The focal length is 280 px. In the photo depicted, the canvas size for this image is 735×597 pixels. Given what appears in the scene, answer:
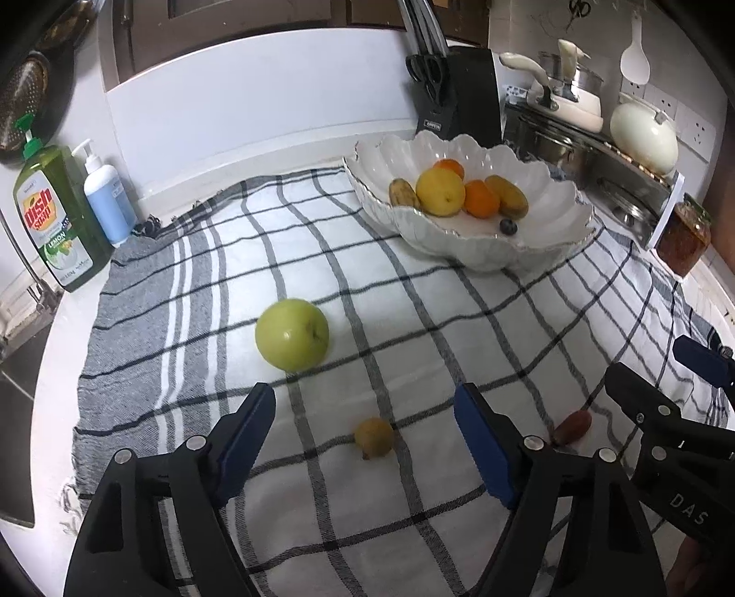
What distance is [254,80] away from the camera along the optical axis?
0.965ft

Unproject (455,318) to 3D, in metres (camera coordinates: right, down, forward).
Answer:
(0.072, 0.005, 0.217)

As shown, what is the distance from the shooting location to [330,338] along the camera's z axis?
207mm

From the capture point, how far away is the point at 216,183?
0.379 meters

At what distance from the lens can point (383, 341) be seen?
20.5 cm

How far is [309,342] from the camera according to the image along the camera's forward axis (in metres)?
0.169

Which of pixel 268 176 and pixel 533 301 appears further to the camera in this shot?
pixel 268 176

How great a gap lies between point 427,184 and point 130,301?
1.156ft

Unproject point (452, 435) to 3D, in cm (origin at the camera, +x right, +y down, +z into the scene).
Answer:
(5.5, 7.6, 15.8)

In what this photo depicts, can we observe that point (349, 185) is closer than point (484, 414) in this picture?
No

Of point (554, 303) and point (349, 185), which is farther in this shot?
point (349, 185)

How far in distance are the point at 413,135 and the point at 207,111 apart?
373 millimetres

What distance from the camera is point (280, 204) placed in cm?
34.2

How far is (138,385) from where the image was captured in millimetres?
176

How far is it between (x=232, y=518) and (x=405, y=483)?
0.352 feet

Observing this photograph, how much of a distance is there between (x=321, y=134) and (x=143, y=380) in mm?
440

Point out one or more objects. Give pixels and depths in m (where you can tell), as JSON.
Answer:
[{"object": "green apple", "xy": [292, 334], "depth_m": 0.164}, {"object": "checked cloth", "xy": [414, 322], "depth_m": 0.216}, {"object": "green dish soap bottle", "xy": [53, 216]}, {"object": "tabletop", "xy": [51, 349]}, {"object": "white pump bottle", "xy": [104, 195]}, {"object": "small yellow-brown fruit", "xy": [375, 437], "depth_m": 0.147}]

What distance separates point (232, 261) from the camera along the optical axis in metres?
0.269
